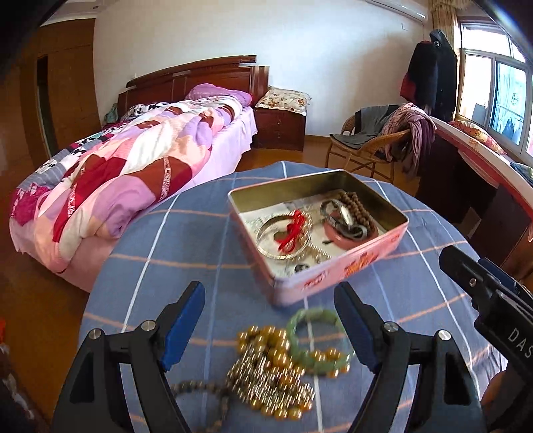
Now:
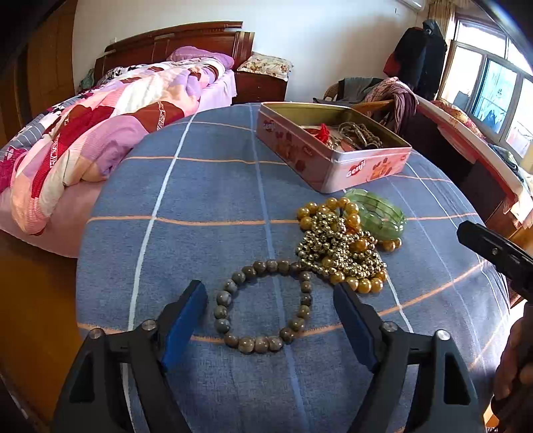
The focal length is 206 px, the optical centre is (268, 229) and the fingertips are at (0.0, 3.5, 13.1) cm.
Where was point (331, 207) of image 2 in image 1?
[264, 338]
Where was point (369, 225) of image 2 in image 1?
[302, 362]
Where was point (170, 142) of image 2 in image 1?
[147, 238]
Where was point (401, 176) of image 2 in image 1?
[395, 257]
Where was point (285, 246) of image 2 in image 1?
[220, 368]
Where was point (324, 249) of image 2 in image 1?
[247, 380]
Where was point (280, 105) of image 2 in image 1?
[253, 188]
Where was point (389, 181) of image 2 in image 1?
[374, 270]
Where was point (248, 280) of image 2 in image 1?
[182, 392]
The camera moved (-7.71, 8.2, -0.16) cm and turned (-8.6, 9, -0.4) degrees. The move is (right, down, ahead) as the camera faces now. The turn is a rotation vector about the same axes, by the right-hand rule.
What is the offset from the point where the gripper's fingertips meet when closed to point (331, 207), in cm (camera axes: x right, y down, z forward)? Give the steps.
In image 1: (264, 338)
Lens distortion: large, but it mostly cancels out here
With the camera's turn undone = (264, 338) rotated by (8.6, -9, 0.4) degrees = (232, 302)
Shift in x = 232 − 331 = -99 px
Pixels from centre = 232 − 268 = -36 px
Depth = (focal length × move right − pixels from centre × move ahead) / shift = (206 × (-7.71) − (-36) × (-0.16)) / (-99) = (-1588.26 − 5.76) / (-99) = -1594.02 / (-99) = 16.1 cm
Right of the camera ≈ 5.1 cm
Down from the camera ≈ -1.8 cm
From the fingertips = (right, down, depth) − fingertips = (5.1, -1.8, 16.1) − (0.0, 3.5, 13.1) = (5.1, -5.3, 3.0) cm
Would the fingertips close on that exact spot? no
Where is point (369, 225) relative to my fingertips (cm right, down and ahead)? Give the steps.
In image 1: (302, 362)
Lens distortion: large, but it mostly cancels out here
With the camera's turn undone = (302, 362) rotated by (8.6, -9, 0.4) degrees = (267, 321)
Shift in x = 267 − 369 = -102 px
Pixels from centre = 267 − 268 = -1 px
Depth = (focal length × move right − pixels from centre × move ahead) / shift = (206 × (-7.71) − (-1) × (-0.16)) / (-102) = (-1588.26 − 0.16) / (-102) = -1588.42 / (-102) = 15.6 cm
Right of the camera ≈ 8.4 cm
Down from the camera ≈ -0.3 cm
From the fingertips = (right, down, depth) − fingertips = (8.4, -0.3, 15.6) − (0.0, 3.5, 13.1) = (8.4, -3.8, 2.5) cm
Would the fingertips close on that exact spot? no
